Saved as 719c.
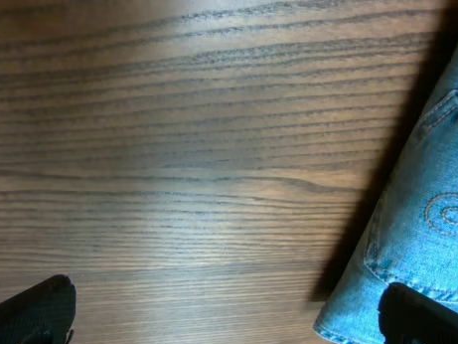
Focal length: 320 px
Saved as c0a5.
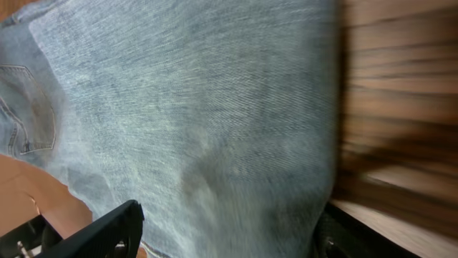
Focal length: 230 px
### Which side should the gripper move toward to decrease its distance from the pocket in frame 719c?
right

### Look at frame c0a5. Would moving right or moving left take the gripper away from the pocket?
right

